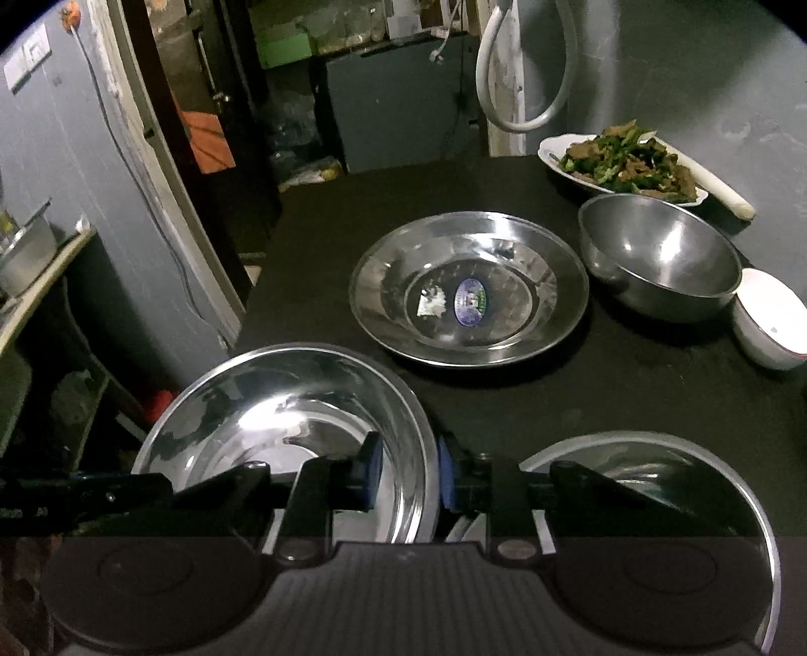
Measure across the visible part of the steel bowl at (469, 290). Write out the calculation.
Real size ≈ 15.4 cm
Opposite edges: (349, 289), (588, 289)
Size in pixels = 588 - 349 = 239 px
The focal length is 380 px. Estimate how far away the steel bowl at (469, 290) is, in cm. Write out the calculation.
Distance = focal length * real size / size in pixels = 380 * 15.4 / 239 = 24.5 cm
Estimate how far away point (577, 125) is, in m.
0.548
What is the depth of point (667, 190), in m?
0.278
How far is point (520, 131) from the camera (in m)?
0.532
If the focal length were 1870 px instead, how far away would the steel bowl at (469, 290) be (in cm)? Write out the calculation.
Distance = focal length * real size / size in pixels = 1870 * 15.4 / 239 = 120.5 cm
